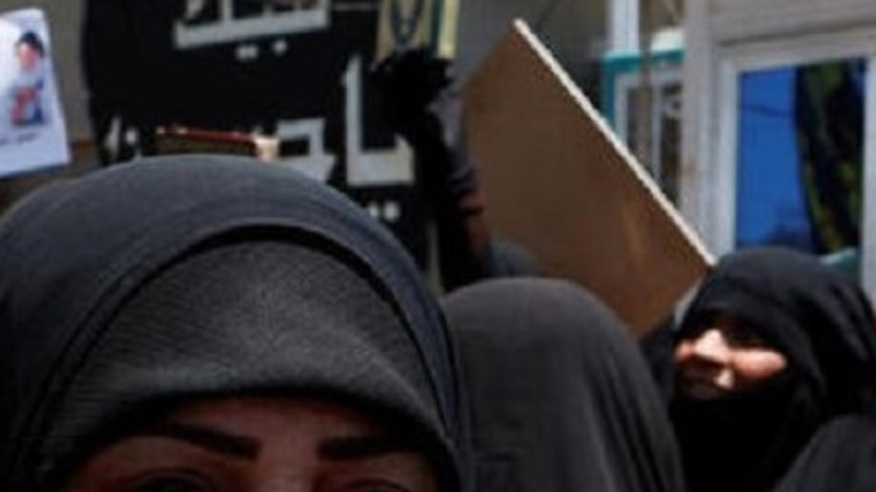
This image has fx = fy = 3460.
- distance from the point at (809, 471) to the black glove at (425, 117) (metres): 0.65
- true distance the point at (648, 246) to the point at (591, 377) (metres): 0.99
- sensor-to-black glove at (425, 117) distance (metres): 4.33
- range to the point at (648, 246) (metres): 4.03
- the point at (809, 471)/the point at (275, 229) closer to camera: point at (275, 229)
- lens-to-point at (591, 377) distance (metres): 3.08
